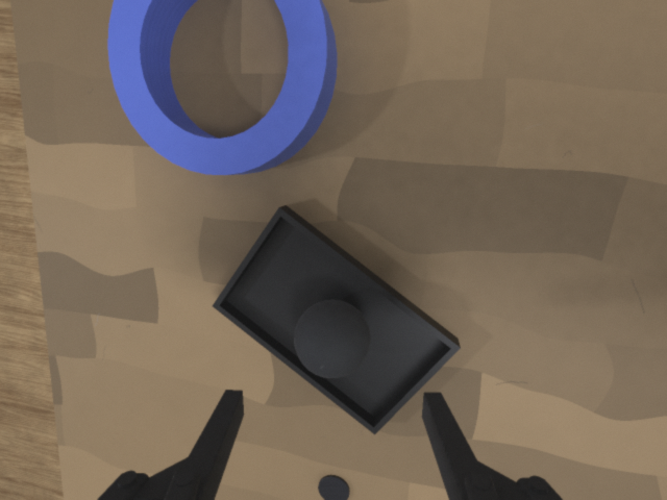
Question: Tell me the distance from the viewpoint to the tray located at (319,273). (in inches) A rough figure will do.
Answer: 8

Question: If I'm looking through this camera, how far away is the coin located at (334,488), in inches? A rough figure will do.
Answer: 10

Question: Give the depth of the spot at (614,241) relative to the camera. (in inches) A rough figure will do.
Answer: 7

